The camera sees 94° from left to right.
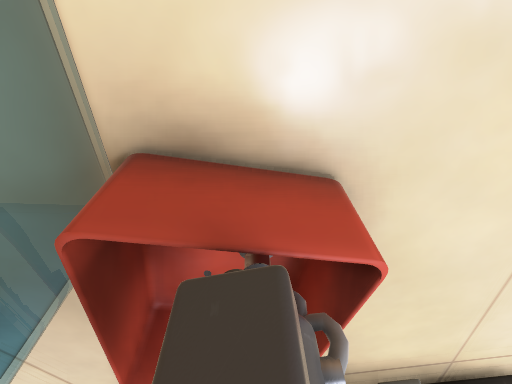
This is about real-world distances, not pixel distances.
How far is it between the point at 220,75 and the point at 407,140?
0.100 meters

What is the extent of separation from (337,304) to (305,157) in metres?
0.078

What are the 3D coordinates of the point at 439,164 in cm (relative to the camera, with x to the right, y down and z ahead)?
(10.3, -1.5, 13.3)

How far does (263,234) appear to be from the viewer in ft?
0.287

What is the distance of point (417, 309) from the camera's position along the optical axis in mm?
228

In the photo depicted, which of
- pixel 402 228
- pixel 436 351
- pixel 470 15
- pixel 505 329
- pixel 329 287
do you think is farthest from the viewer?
pixel 436 351

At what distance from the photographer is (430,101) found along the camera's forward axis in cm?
11.3

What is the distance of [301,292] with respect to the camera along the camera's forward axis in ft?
0.571

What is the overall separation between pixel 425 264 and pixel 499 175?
0.083 metres

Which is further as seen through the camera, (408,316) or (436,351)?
(436,351)

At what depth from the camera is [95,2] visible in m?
0.088

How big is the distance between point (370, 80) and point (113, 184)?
0.119 meters

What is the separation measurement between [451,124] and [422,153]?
18 millimetres

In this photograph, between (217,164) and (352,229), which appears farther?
(217,164)

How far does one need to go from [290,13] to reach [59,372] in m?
0.438

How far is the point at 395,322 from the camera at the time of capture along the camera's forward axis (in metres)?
0.242

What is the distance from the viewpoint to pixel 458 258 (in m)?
0.184

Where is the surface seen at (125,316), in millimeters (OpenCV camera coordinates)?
(-79, 75, 143)

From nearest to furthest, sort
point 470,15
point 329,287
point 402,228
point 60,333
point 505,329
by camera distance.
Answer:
point 470,15 < point 329,287 < point 402,228 < point 60,333 < point 505,329

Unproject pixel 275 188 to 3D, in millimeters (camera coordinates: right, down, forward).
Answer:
(9, -2, 114)

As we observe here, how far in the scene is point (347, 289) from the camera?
0.375 feet

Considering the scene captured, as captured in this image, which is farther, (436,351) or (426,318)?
(436,351)

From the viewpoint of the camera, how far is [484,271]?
19.5 centimetres
